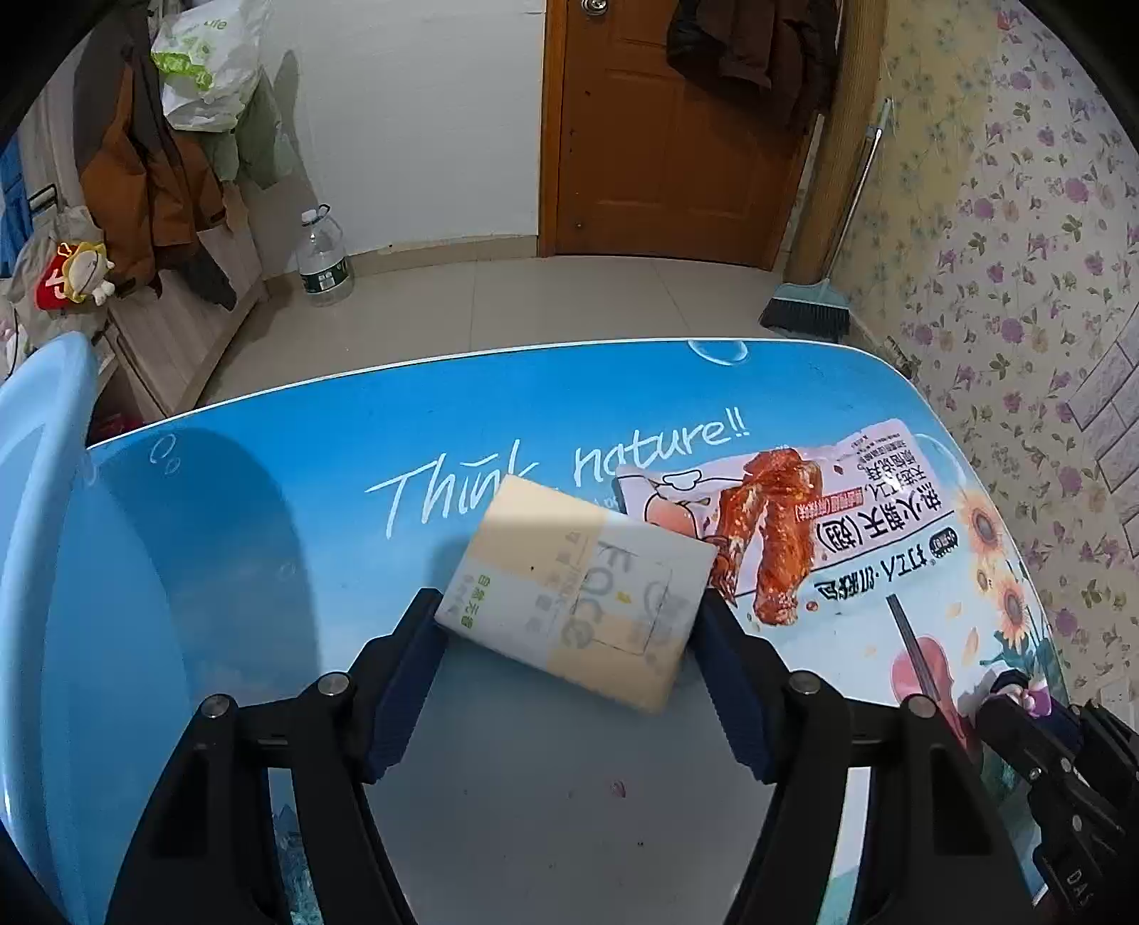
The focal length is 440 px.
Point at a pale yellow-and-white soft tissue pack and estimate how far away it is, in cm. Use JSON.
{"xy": [577, 591], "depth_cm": 10.6}
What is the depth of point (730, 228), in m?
1.310
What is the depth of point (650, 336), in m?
1.138
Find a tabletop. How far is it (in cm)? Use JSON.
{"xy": [499, 783], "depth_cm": 9.7}
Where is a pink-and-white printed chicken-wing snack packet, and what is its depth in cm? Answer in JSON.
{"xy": [819, 513], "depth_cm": 14.4}
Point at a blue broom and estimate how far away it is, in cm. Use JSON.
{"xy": [812, 307], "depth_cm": 110.5}
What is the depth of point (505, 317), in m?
1.152
